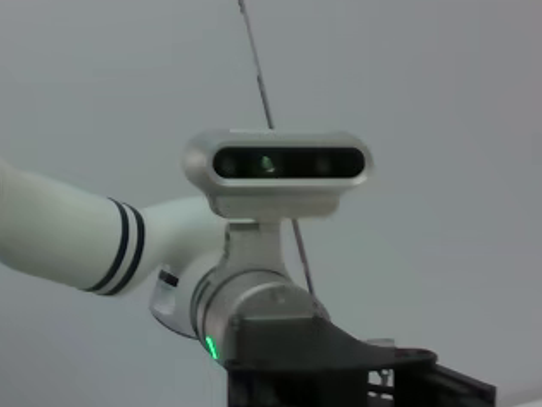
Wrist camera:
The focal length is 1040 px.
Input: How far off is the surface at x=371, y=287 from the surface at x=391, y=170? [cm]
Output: 10.3
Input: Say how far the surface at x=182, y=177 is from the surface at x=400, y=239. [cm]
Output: 19.7
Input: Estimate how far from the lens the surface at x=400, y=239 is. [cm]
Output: 91.0
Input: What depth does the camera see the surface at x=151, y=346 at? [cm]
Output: 88.6
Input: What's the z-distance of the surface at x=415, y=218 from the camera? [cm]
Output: 91.0
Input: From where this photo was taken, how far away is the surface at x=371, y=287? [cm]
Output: 90.9
